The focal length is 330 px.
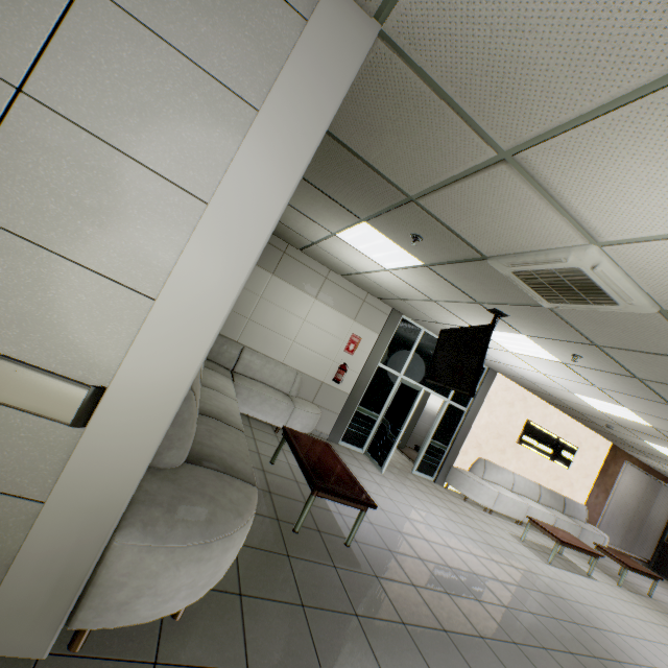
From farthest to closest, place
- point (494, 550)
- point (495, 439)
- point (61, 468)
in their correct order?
1. point (495, 439)
2. point (494, 550)
3. point (61, 468)

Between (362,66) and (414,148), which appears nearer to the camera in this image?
(362,66)

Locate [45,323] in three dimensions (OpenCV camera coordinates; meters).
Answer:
(-1.16, -0.04, 1.35)

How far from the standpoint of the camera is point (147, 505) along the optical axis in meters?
1.75

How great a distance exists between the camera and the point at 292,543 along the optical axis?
3.15 meters

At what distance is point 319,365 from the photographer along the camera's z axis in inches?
282

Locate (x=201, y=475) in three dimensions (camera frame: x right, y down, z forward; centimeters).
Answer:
(-89, 95, 225)

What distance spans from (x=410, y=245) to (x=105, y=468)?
137 inches

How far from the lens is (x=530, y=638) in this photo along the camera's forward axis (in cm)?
361

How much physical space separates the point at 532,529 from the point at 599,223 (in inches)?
382

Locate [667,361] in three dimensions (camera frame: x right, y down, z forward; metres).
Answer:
(3.51, 0.29, 3.52)

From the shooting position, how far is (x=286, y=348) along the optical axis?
686cm

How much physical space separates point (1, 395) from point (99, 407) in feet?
1.06

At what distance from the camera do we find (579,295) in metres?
3.00

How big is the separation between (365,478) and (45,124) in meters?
6.17

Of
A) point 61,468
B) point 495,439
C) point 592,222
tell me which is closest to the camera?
point 61,468

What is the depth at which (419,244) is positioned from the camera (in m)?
3.75

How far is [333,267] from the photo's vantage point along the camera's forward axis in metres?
6.68

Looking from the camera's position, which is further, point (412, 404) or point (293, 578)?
point (412, 404)

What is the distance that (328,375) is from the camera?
23.8 ft

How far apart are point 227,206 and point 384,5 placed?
3.88 ft

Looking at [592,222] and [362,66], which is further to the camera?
[592,222]

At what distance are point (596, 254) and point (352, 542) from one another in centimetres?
359
